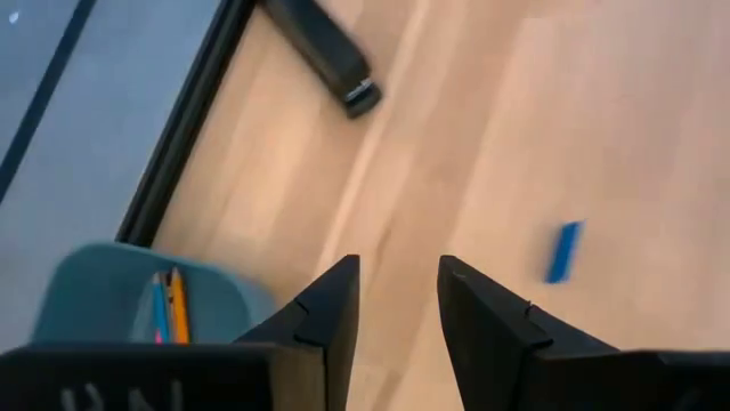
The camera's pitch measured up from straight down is 12 degrees.
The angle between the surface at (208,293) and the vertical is 84 degrees.
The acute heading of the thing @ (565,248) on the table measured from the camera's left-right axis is 70 degrees.
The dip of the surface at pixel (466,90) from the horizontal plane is 0 degrees.
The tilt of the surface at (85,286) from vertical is 11 degrees.
